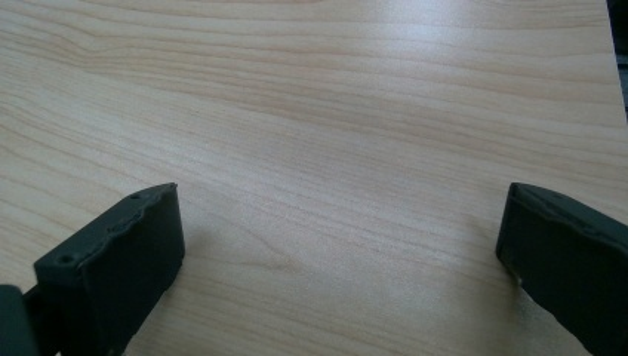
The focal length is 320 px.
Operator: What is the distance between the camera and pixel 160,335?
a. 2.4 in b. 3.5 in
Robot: b
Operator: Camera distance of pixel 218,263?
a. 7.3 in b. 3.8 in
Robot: b
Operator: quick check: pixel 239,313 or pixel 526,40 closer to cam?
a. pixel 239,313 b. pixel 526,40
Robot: a
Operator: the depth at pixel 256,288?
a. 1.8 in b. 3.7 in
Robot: b
